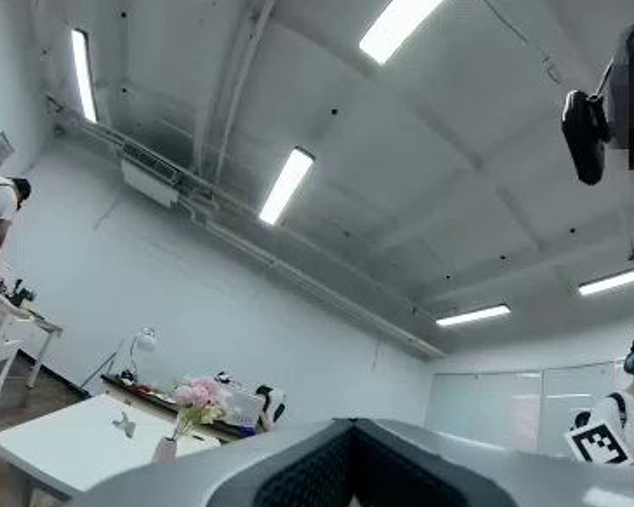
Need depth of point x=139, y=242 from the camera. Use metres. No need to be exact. 3.6
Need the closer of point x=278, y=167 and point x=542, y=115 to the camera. point x=542, y=115
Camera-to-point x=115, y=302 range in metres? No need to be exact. 3.1
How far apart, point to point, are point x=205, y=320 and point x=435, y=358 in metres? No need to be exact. 4.4
